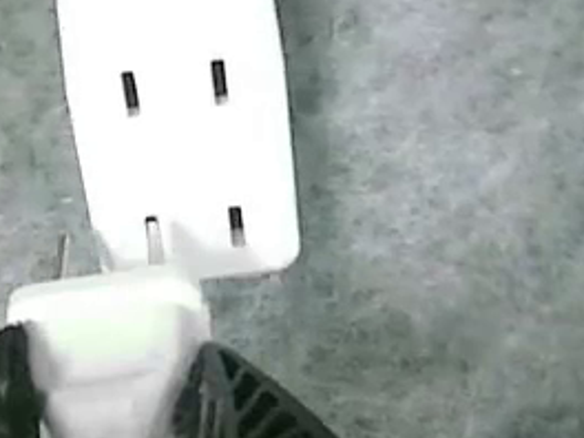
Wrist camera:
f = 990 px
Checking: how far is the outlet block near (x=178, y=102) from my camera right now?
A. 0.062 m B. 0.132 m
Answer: B. 0.132 m
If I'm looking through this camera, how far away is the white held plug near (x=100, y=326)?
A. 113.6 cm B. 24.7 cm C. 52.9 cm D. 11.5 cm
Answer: D. 11.5 cm
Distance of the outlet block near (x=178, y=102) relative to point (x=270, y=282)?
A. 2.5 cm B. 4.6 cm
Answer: B. 4.6 cm
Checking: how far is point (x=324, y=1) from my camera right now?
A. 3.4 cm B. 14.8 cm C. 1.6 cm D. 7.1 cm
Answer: B. 14.8 cm
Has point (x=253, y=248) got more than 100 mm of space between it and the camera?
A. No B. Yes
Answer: B. Yes
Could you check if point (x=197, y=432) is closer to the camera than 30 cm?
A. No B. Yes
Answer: B. Yes
